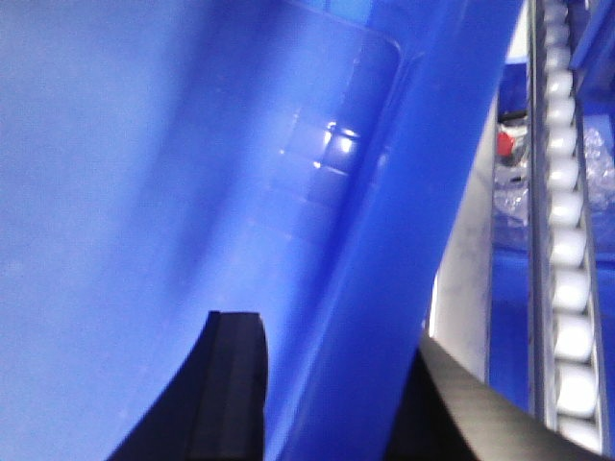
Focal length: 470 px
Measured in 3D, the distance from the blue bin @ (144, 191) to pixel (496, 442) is 22.8cm.
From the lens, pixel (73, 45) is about 27.7cm away.
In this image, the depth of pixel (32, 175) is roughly 25.5cm.
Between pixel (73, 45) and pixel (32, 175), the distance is 8.0cm.
